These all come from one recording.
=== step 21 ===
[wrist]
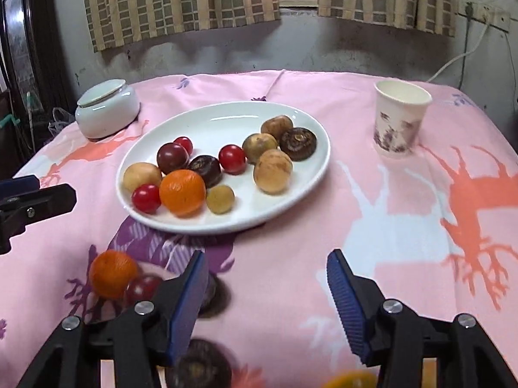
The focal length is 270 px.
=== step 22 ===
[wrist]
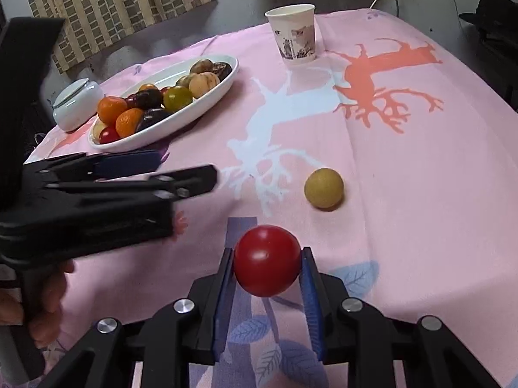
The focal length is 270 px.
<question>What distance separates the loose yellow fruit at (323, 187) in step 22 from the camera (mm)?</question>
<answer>172</answer>
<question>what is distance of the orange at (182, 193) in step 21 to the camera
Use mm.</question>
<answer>238</answer>
